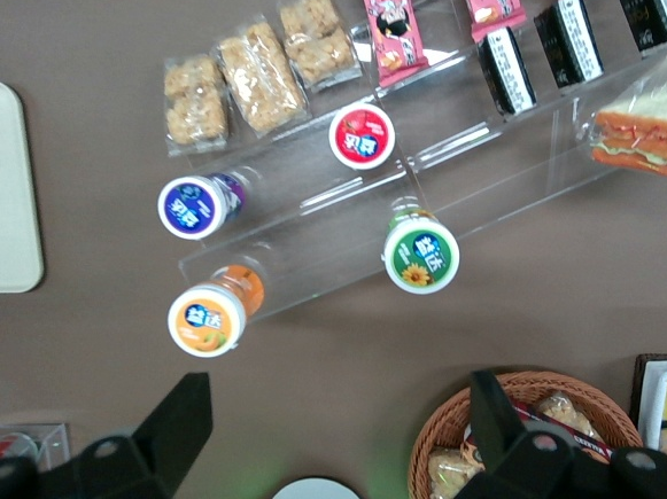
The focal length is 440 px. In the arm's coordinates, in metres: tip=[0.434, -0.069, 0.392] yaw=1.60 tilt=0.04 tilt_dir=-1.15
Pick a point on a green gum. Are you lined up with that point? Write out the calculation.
Green gum: at (421, 254)
Spot straight below the gripper: (379, 220)
Offset right in the image ≈ 0.038 m
Offset up in the image ≈ 0.007 m (as if seen from straight overhead; perspective puts the point's pixel below the landing spot)
Image right, in the arm's axes = (cos(yaw), sin(yaw)) = (cos(1.60), sin(1.60)) = (-0.029, 1.000)
Image up, in the arm's axes = (-sin(yaw), cos(yaw)) = (-1.000, -0.029)
Move = offset right × image right + offset up × image up = 0.038 × (-0.029, 1.000) + 0.007 × (-1.000, -0.029) = (-0.008, 0.038) m
Goal = tip + move = (0.434, -0.069) + (-0.008, 0.038) = (0.426, -0.031) m
Distance to move = √((-0.008)² + 0.038²) = 0.039 m
Lined up (within 0.02 m)? 0.039 ≥ 0.02, so no
